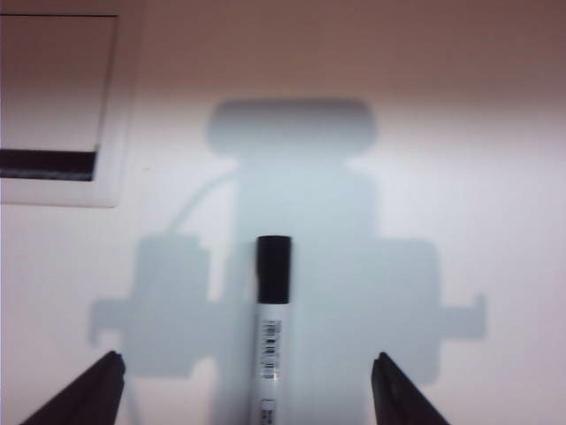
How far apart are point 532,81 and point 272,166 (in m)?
0.14

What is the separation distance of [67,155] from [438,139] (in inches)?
7.51

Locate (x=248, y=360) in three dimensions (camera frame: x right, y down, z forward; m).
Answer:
(-0.019, 0.071, 0.191)

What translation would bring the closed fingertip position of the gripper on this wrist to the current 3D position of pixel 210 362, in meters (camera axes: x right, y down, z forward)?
(-0.028, 0.034, 0.095)

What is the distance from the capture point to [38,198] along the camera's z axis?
207 millimetres

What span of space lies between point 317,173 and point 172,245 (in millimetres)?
81

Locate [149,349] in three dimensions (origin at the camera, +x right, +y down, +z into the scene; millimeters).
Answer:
(-67, 66, 193)

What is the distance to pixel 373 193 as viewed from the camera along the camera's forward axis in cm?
20.1

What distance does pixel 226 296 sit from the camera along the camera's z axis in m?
0.20

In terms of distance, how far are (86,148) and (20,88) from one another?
0.05 m

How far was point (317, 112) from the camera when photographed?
0.686ft

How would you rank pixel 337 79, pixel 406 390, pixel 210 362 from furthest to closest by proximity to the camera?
pixel 337 79, pixel 210 362, pixel 406 390

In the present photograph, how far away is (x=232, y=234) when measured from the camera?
7.90 inches

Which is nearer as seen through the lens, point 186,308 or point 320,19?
point 186,308

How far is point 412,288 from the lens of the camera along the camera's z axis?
0.19 m

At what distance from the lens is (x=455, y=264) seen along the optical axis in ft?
0.64

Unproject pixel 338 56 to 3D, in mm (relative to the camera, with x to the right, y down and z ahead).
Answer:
(27, -82, 214)

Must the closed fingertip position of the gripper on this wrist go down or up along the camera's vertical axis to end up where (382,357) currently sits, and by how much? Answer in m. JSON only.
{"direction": "down", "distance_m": 0.030}

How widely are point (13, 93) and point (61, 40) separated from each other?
39mm

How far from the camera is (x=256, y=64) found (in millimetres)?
215

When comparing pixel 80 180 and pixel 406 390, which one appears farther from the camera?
pixel 80 180

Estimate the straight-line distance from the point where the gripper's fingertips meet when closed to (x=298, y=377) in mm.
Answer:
102

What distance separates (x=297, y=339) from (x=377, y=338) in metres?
0.04

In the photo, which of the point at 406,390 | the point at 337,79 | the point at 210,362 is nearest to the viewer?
the point at 406,390

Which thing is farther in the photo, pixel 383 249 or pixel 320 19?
pixel 320 19

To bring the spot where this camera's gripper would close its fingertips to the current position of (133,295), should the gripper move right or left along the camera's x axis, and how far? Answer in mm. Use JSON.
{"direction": "left", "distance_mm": 67}

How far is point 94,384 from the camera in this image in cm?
8.3
